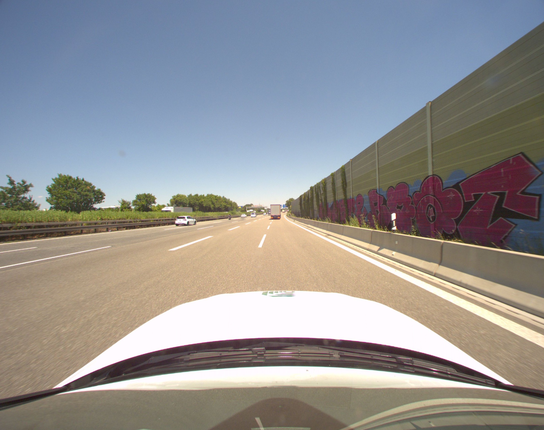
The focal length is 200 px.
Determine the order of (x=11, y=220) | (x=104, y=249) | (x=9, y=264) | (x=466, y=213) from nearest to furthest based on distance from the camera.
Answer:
(x=466, y=213) → (x=9, y=264) → (x=104, y=249) → (x=11, y=220)

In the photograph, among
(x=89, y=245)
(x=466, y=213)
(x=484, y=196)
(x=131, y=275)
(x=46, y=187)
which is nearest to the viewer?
(x=131, y=275)

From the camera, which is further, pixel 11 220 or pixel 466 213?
pixel 11 220

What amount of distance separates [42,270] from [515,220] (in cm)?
1303

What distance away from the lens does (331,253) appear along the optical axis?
7.71 m

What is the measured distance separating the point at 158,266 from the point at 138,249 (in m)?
4.64

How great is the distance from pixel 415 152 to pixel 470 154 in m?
2.50

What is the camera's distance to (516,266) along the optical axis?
340 cm

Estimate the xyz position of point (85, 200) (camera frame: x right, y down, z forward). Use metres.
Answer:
(-39.11, -2.70, 41.95)

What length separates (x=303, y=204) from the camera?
40.2 metres

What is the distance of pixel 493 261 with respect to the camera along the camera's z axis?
3.76m

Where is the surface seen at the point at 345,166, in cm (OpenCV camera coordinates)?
(575, -386, 1679)

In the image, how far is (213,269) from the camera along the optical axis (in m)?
5.88

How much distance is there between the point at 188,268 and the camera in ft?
19.6

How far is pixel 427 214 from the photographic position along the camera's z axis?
7.89 metres

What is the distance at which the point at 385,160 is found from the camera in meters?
10.7

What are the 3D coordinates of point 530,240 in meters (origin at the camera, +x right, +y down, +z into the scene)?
(5.87, 0.60, 4.68)

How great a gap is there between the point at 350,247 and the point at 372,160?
591cm

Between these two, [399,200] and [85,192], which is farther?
[85,192]

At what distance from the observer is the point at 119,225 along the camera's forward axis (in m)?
21.7

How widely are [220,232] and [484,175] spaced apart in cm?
1640

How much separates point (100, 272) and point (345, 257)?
7419 mm

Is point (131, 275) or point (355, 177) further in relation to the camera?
point (355, 177)
